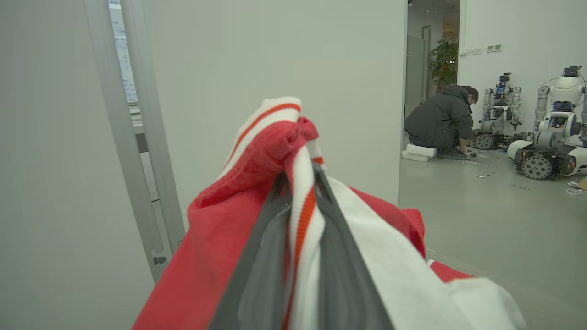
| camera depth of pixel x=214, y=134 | 511mm |
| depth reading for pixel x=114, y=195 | 414mm |
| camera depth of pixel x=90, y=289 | 404mm |
